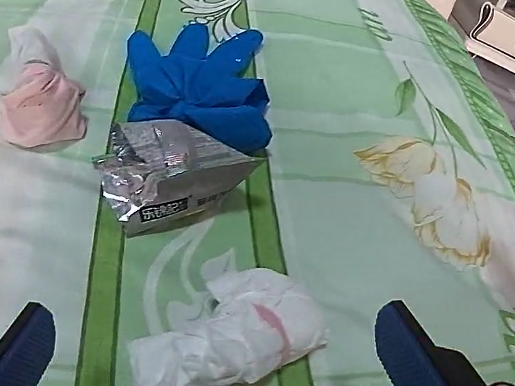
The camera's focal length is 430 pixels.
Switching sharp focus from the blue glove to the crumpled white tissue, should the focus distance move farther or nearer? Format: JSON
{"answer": "nearer"}
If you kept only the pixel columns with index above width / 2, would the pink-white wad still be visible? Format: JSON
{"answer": "no"}
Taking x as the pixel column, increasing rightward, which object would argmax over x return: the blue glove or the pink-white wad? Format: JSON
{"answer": "the blue glove"}
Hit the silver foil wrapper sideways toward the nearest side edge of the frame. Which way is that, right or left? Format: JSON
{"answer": "left"}
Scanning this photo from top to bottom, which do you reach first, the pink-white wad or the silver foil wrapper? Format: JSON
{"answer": "the pink-white wad"}
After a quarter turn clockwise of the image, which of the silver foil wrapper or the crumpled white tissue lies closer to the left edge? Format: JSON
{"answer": "the crumpled white tissue"}
